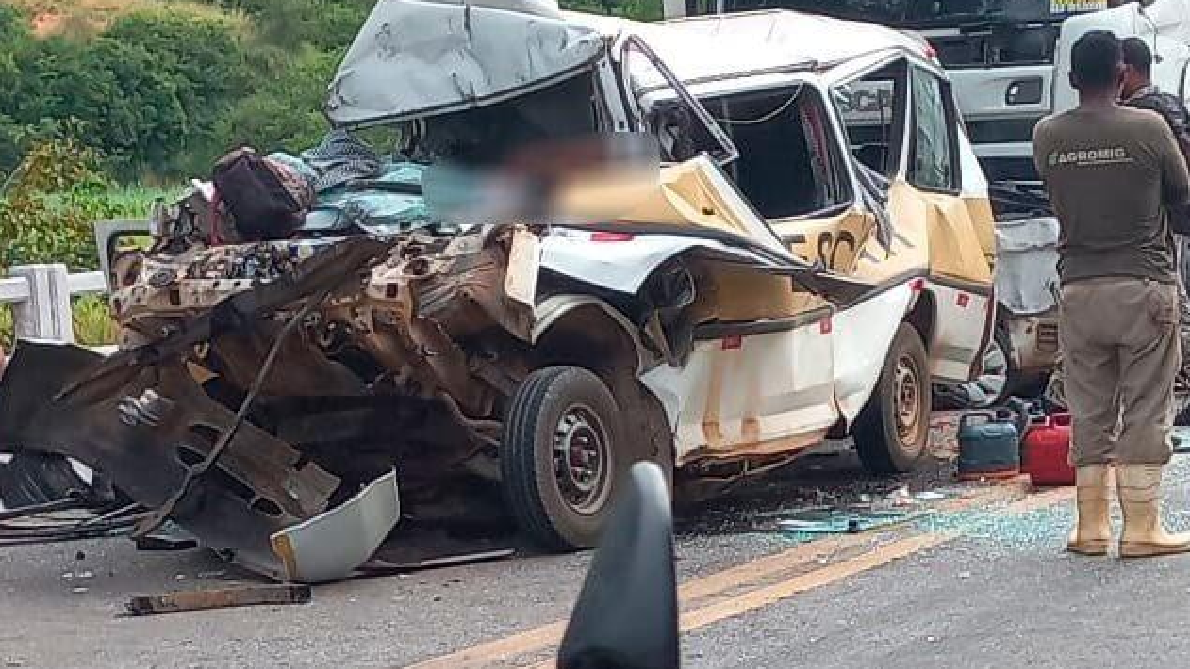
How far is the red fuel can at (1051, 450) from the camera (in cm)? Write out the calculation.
Endpoints: (1048, 414), (1048, 488)
Physical size ≈ 28.6 cm
Apparent size = 488 − 414 = 74 px
Focal length ≈ 2620 px
Depth = focal length × physical size / apparent size = 2620 × 28.6 / 74 = 1012.6 cm
